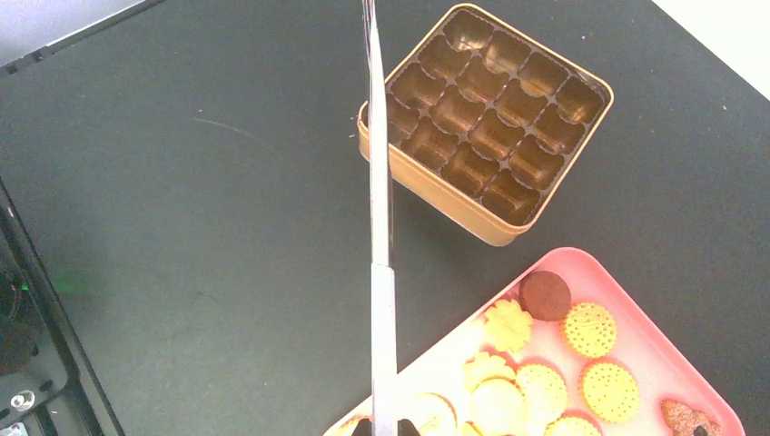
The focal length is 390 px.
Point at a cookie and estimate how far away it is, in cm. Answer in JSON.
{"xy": [544, 290], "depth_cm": 34.3}
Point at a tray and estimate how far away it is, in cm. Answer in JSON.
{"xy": [646, 351], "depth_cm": 34.4}
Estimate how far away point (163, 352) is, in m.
0.338
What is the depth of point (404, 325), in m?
0.351
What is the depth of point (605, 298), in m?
0.356
